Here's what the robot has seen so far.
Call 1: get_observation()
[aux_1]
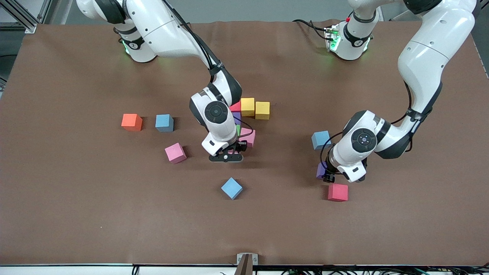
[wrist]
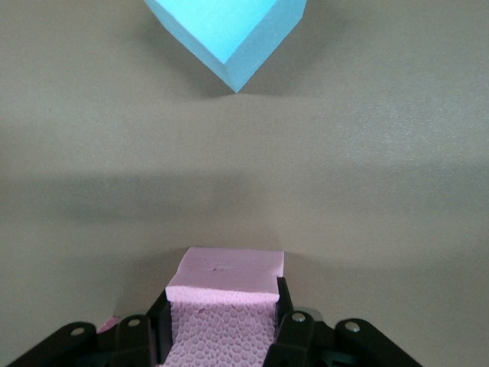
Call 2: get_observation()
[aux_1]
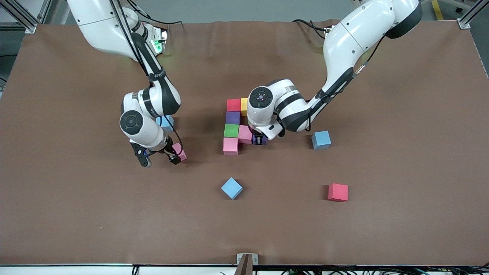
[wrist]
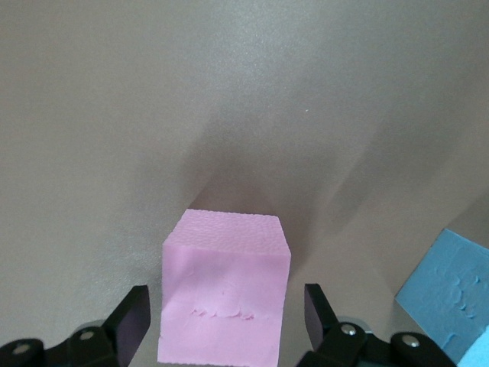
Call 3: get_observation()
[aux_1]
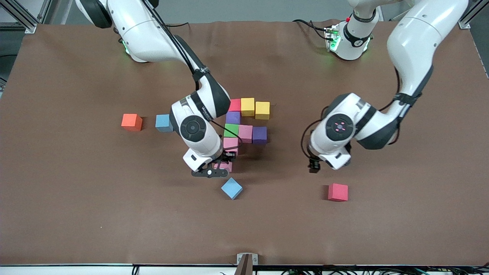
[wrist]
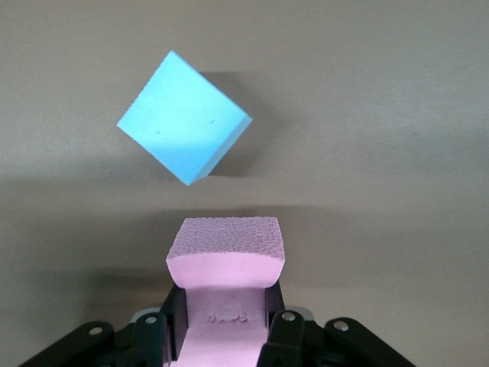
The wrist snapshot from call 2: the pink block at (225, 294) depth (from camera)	14.0cm
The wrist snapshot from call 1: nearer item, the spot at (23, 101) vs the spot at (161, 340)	The spot at (161, 340)
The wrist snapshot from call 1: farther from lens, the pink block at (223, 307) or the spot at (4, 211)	The spot at (4, 211)
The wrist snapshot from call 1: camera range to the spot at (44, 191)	19.5cm
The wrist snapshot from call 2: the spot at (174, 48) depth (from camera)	17.5cm
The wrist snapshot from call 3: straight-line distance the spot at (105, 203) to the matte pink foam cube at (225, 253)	16.5cm
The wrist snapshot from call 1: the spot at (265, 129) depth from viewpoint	18.2cm
